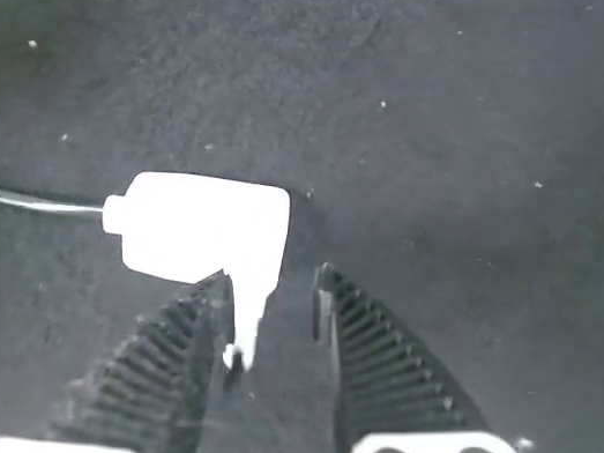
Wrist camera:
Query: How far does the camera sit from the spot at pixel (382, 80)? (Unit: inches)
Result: 6.2 inches from the camera.
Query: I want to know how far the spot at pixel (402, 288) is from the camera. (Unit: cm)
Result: 18.5 centimetres or so.
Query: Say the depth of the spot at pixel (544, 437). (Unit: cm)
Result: Somewhere near 21.6 centimetres.
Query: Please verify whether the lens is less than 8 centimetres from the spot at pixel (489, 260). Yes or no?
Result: No
